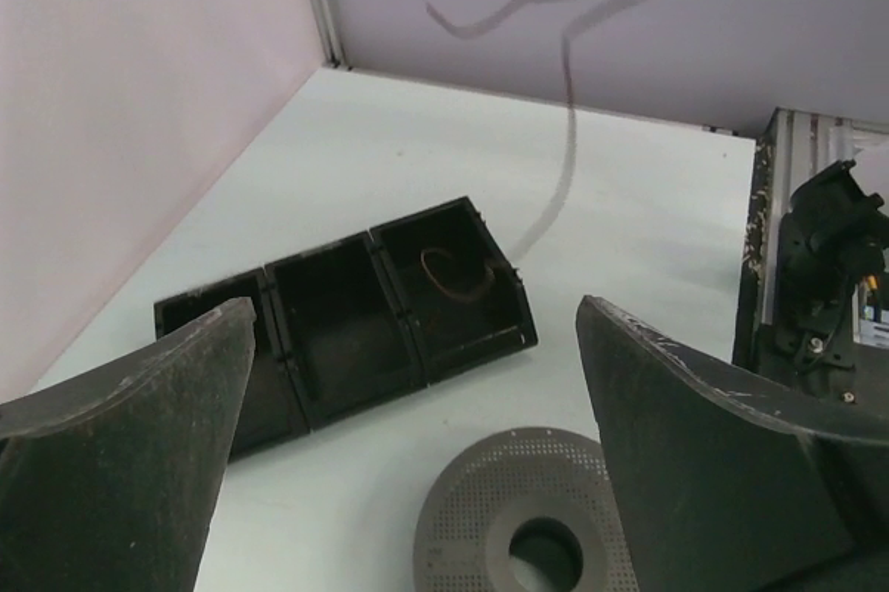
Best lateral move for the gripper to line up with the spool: right.
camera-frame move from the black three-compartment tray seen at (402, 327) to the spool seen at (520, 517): 9.6 centimetres to the right, 13.3 centimetres down and 11.1 centimetres back
